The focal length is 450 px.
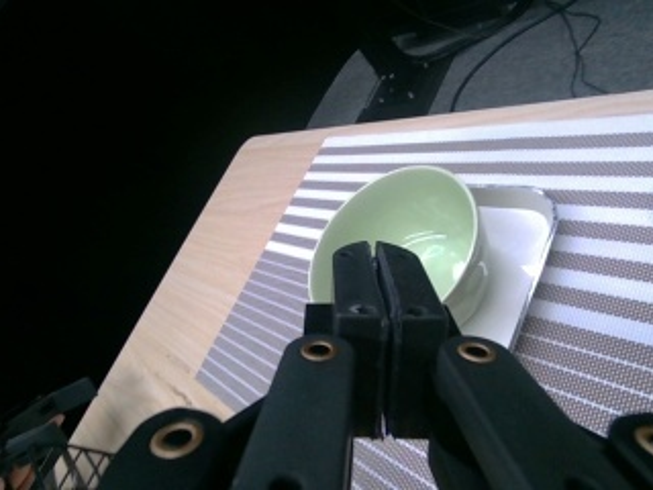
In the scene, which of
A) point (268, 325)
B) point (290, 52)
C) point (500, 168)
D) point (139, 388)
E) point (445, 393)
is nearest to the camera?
point (445, 393)

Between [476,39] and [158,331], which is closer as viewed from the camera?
[158,331]

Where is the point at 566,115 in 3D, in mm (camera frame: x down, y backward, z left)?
(-94, -320, -174)

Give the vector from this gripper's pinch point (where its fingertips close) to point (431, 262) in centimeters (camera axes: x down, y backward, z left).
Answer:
(0.6, -20.4, -6.6)

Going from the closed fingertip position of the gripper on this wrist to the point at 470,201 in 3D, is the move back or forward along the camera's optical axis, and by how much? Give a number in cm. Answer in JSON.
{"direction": "forward", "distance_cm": 13.7}

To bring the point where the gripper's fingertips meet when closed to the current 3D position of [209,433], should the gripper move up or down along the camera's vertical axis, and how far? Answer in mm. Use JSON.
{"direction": "down", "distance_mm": 18}

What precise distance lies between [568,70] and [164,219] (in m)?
1.163

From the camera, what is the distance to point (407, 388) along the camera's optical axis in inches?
3.09

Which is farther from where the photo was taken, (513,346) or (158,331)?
(158,331)

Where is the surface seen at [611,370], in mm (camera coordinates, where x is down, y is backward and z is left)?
(64, -225, -145)

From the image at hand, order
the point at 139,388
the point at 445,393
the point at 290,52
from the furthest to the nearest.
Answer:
1. the point at 290,52
2. the point at 139,388
3. the point at 445,393

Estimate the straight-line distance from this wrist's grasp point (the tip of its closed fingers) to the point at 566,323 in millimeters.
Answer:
191

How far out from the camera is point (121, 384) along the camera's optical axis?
53.8cm

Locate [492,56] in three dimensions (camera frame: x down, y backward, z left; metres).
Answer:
(-0.606, -1.418, -0.533)

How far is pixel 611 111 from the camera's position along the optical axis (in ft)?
0.979

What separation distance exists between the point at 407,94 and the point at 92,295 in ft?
3.900

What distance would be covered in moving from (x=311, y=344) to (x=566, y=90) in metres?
1.334

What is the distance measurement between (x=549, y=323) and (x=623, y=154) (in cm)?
12.0

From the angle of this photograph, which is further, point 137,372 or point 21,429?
point 137,372

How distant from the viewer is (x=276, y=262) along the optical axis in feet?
1.497

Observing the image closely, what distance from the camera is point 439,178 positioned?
0.280m

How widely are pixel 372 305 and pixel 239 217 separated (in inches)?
19.28

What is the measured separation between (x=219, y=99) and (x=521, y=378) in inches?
52.32

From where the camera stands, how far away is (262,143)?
0.615 m

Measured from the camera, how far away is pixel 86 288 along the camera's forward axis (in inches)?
42.81

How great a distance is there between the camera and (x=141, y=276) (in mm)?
1175

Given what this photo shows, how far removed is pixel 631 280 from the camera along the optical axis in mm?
240
